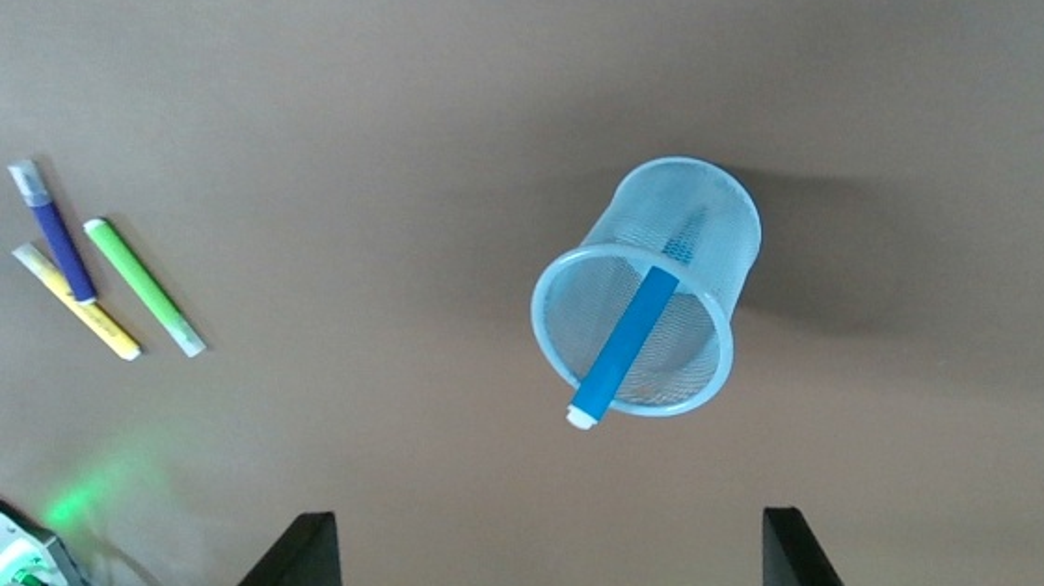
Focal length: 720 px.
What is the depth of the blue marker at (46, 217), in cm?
58.6
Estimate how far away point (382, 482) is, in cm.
61.5
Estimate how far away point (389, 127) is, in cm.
42.1
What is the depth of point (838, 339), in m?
0.384
